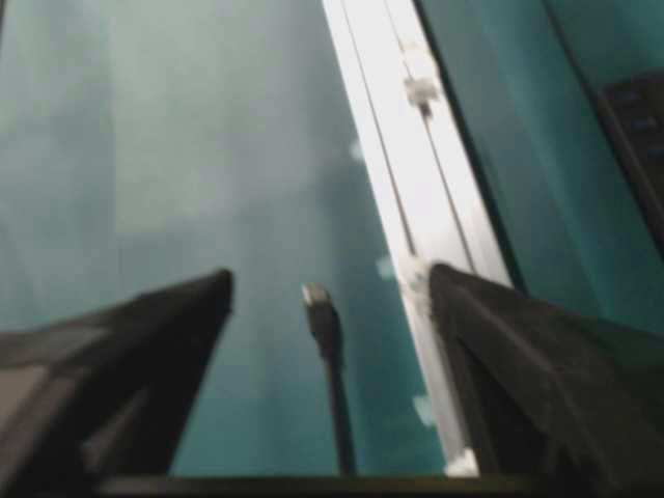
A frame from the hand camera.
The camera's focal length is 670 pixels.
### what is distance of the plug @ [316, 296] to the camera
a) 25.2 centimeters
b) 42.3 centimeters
b) 42.3 centimeters

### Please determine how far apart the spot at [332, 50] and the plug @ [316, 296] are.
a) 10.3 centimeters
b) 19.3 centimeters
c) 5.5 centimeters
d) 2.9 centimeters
b) 19.3 centimeters

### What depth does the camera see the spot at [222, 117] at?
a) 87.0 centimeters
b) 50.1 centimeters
b) 50.1 centimeters

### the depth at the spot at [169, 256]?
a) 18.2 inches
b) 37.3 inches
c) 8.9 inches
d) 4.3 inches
a) 18.2 inches

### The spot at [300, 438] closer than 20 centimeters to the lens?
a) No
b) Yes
a) No

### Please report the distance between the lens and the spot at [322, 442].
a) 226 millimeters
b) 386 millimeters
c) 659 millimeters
b) 386 millimeters

